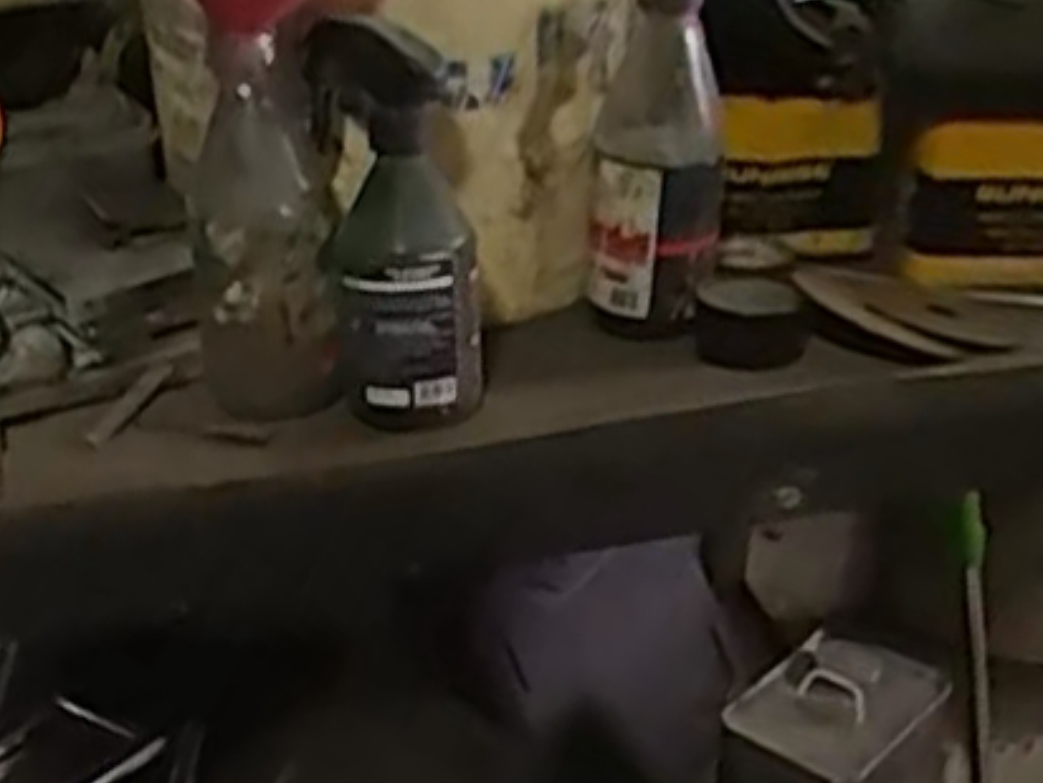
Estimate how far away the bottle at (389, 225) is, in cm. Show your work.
Endpoints: (371, 17), (416, 430)
Actual size: about 18.0 cm
Size in pixels = sqrt((416 - 371)^2 + (430 - 17)^2) = 415 px
Focal length: about 1510 px
Depth = focal length * actual size / size in pixels = 1510 * 18.0 / 415 = 65.5 cm
